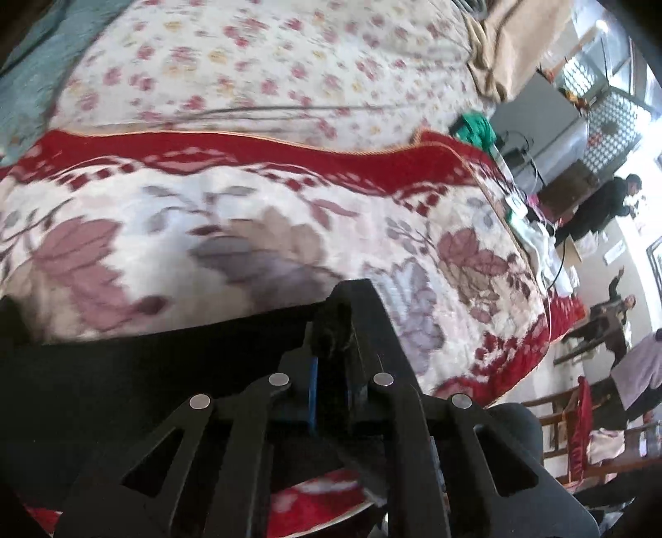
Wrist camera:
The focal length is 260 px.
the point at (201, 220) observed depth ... 21.2 centimetres
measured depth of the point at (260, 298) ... 19.8 centimetres
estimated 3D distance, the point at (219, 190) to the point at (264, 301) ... 13.1 centimetres
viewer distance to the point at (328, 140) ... 43.4 centimetres
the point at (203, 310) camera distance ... 17.1 centimetres
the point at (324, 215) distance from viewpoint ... 29.6 centimetres
